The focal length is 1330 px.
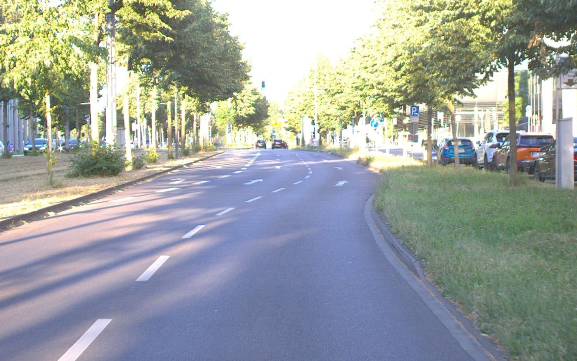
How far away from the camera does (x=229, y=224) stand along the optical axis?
23271mm

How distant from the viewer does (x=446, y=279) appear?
14053mm

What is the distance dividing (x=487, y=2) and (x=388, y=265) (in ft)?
54.2

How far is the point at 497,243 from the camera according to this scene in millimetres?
16511

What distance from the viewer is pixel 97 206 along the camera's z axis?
93.0 ft

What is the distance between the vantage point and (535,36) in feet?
101

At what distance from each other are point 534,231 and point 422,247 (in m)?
2.40

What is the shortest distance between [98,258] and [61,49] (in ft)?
55.9

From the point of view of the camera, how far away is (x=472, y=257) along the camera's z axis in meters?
14.7

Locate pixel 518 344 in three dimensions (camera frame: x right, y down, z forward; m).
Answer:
(1.65, 1.17, 9.55)

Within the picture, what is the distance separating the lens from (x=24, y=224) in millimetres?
22239

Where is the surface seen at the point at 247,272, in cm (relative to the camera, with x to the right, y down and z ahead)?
(-47, 104, 1518)

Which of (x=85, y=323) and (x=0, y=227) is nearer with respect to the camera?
(x=85, y=323)

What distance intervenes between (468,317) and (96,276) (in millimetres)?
4764

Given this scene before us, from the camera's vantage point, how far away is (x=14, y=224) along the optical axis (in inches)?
855

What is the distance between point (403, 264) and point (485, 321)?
5201 millimetres

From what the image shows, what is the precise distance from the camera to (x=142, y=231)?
2128 centimetres

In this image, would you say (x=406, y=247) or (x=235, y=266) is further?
(x=406, y=247)

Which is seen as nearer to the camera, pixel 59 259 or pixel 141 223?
pixel 59 259

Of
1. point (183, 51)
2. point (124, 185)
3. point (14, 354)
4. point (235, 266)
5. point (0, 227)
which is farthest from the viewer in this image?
point (183, 51)

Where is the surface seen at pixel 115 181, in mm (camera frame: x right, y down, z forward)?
(-4893, 40, 37620)

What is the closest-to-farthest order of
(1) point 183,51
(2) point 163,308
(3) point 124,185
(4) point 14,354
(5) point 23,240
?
(4) point 14,354 → (2) point 163,308 → (5) point 23,240 → (3) point 124,185 → (1) point 183,51

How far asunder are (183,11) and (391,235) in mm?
22576
